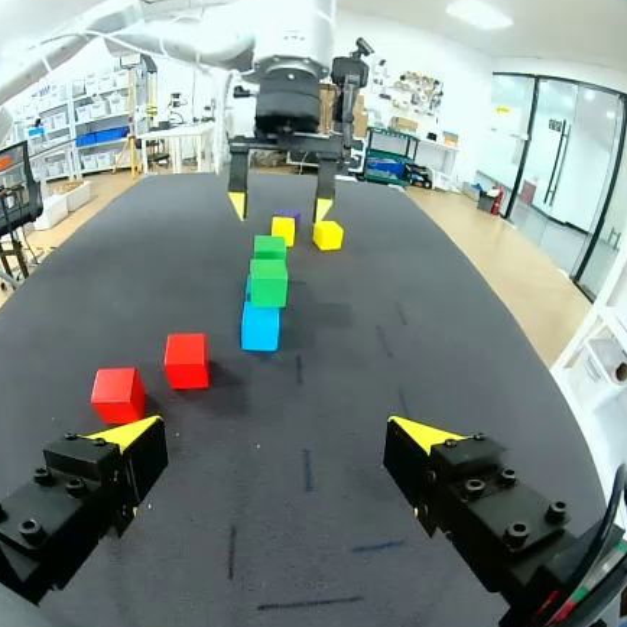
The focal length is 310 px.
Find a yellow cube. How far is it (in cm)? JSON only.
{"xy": [327, 231], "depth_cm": 39.6}
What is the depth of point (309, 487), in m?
0.171
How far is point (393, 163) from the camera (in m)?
3.576
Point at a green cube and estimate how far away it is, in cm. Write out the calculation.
Position in the image: (269, 273)
Endpoints: (268, 260), (268, 306)
Size in pixels = 306 − 260 = 46 px
Actual size ≈ 3.9 cm
Distance from the camera = focal length × actual size ÷ size in pixels = 310 × 3.9 ÷ 46 = 26.3 cm
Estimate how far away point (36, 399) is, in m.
0.189
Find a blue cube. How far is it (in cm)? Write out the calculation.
Position in the image: (259, 321)
Endpoints: (260, 308), (260, 350)
Size in pixels = 350 − 308 = 42 px
Actual size ≈ 3.5 cm
Distance from the camera = focal length × actual size ÷ size in pixels = 310 × 3.5 ÷ 42 = 25.8 cm
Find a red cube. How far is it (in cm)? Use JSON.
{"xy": [185, 350], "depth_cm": 21.4}
